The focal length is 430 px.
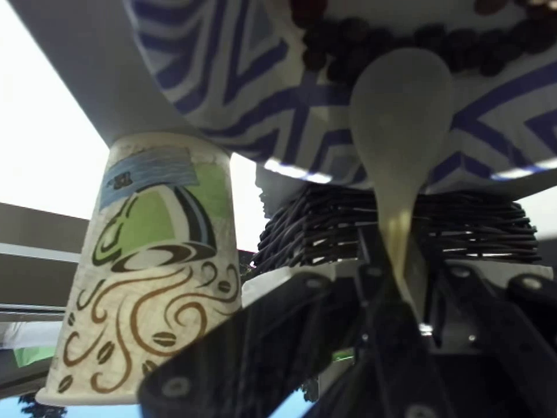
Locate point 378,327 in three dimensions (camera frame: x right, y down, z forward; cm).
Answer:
(2.2, 2.6, 9.2)

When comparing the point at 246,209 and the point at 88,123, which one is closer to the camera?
the point at 88,123

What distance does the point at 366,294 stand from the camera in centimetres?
11.0

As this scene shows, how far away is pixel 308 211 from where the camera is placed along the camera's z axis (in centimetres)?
23.8

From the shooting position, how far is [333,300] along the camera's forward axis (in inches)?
4.68

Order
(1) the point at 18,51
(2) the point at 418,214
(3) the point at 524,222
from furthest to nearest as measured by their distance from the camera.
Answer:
(3) the point at 524,222 → (2) the point at 418,214 → (1) the point at 18,51

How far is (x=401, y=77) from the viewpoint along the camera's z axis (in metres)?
0.134

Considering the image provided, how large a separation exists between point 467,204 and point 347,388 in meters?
0.211

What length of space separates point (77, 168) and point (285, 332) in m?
0.198

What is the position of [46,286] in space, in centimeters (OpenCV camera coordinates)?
(-22.7, 7.6, 44.0)

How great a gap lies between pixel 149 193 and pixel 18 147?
88 mm

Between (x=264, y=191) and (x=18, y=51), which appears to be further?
(x=264, y=191)

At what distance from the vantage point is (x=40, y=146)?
227mm

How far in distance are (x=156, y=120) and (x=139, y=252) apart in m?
0.059

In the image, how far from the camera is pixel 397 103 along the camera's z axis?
0.137 meters

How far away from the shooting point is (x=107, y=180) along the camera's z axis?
0.663 feet

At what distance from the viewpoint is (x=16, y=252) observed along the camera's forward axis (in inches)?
16.12

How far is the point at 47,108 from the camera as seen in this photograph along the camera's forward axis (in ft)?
0.624

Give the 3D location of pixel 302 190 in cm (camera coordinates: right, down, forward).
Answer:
(1.5, -1.1, 25.4)

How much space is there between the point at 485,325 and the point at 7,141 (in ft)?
0.753

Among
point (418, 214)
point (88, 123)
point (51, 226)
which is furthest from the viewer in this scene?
point (51, 226)

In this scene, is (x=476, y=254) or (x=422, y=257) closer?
(x=422, y=257)

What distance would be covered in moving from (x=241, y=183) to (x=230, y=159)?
0.120 feet
